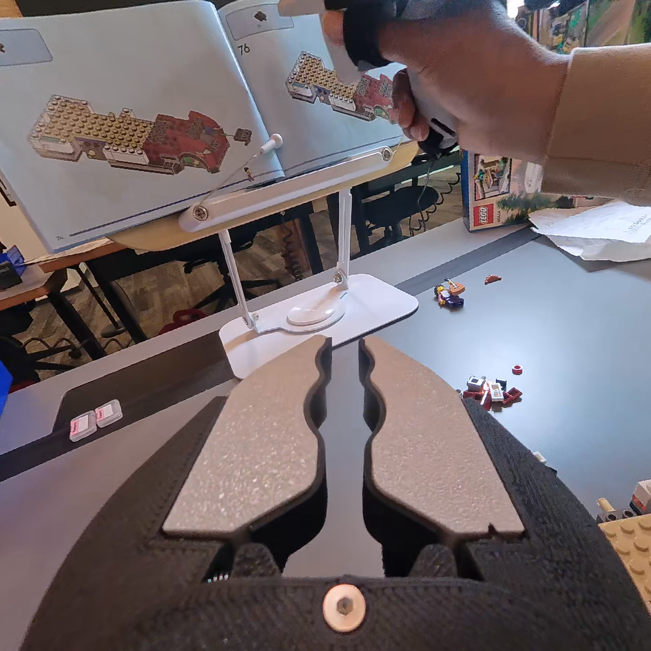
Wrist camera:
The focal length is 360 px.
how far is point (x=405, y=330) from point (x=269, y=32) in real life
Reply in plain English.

27.9 centimetres or so.

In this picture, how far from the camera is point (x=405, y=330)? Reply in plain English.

I'd say 37.7 centimetres.

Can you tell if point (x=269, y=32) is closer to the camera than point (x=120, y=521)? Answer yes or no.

no

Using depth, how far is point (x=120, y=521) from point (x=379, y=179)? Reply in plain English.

Around 204.1 centimetres.

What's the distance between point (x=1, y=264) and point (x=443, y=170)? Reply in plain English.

My estimate is 404.3 centimetres.

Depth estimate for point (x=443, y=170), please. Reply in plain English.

Approximately 419.0 centimetres.

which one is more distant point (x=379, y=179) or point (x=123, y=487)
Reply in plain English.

Point (x=379, y=179), I'd say.

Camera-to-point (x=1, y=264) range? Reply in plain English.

Looks like 143.3 centimetres.

